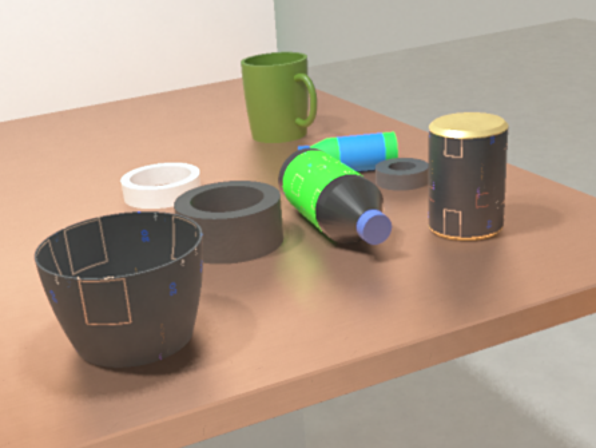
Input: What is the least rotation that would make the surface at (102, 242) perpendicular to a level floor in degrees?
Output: 7
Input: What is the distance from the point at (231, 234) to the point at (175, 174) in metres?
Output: 0.27
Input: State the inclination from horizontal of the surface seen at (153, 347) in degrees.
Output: 73
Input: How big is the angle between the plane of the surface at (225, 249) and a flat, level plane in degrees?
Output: 90
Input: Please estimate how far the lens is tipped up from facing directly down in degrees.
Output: 68
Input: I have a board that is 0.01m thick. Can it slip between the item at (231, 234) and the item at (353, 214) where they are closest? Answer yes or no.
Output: yes
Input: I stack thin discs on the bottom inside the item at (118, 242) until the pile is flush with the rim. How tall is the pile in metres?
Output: 0.08
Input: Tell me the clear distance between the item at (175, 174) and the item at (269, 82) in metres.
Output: 0.17
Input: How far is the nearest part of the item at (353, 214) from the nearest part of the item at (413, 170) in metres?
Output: 0.06
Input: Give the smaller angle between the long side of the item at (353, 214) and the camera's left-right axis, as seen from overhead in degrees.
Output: 68
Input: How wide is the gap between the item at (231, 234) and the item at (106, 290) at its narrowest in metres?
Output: 0.08
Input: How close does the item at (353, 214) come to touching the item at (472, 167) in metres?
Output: 0.05
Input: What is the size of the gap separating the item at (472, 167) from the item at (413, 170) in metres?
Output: 0.09
